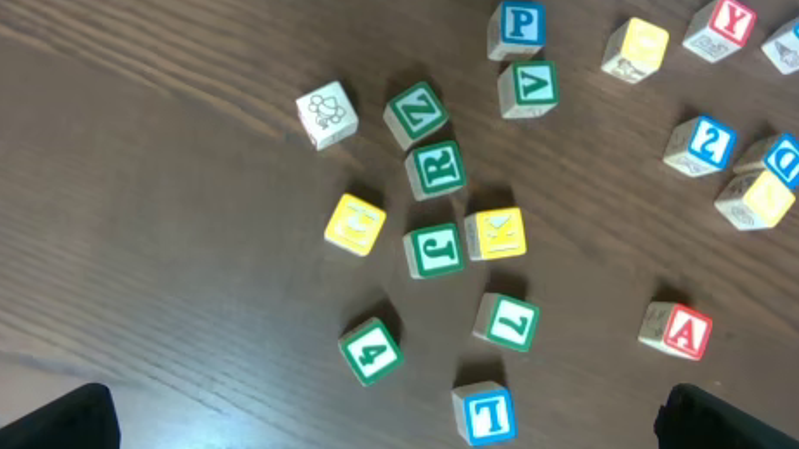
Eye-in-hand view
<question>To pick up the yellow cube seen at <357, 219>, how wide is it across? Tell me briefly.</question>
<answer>Looks like 3.0 centimeters.</answer>
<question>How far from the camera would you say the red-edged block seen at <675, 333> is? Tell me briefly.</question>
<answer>The camera is 36.8 centimeters from the red-edged block seen at <675, 333>.</answer>
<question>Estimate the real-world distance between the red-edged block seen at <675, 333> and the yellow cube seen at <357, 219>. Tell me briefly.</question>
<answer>That's roughly 22.1 centimeters.</answer>
